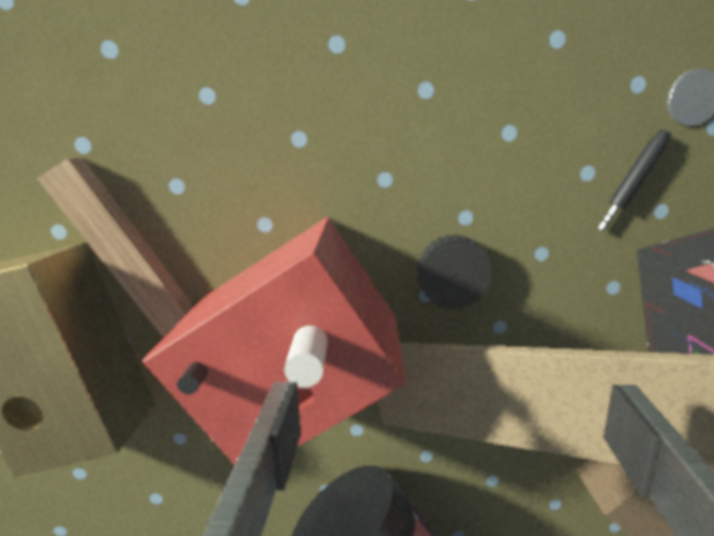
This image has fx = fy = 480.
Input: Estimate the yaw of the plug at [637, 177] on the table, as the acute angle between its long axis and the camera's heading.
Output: 25 degrees
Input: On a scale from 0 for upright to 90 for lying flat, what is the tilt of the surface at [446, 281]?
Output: 90 degrees
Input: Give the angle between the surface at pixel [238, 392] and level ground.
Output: 0 degrees
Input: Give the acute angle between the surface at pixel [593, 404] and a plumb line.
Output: 54 degrees
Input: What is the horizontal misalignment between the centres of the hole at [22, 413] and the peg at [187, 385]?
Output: 100mm
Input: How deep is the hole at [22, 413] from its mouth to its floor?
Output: 8mm
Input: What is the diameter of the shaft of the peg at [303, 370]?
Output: 12mm
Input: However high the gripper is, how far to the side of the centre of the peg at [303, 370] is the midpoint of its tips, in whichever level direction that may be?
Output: 51mm
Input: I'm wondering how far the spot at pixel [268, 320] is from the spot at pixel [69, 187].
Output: 126mm
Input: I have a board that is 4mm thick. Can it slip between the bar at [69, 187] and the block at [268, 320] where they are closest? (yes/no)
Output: yes
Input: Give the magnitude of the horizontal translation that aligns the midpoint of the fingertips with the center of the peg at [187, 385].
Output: 93mm
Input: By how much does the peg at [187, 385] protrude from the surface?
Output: 11mm
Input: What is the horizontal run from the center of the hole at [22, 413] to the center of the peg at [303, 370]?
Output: 145mm
